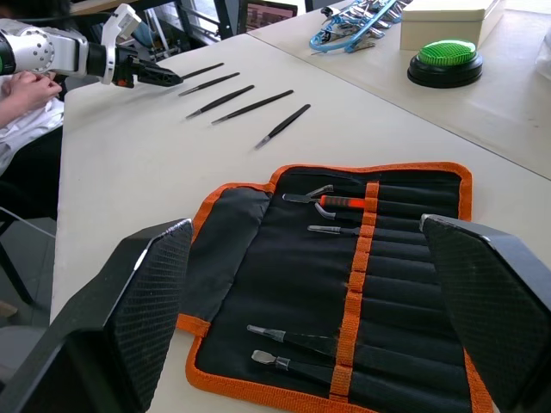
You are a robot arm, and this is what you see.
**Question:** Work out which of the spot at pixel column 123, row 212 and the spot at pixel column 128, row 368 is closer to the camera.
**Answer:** The spot at pixel column 128, row 368 is in front.

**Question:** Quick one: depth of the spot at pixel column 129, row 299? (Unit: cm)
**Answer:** Around 6.2 cm.

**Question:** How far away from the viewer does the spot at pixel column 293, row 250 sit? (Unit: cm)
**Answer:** About 26.1 cm.

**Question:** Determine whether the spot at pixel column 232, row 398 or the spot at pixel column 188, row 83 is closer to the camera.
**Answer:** the spot at pixel column 232, row 398

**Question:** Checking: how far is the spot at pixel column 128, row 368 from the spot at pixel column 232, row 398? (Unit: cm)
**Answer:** Looks like 15.6 cm.

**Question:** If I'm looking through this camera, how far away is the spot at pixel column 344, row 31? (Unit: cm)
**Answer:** I'd estimate 56.3 cm.

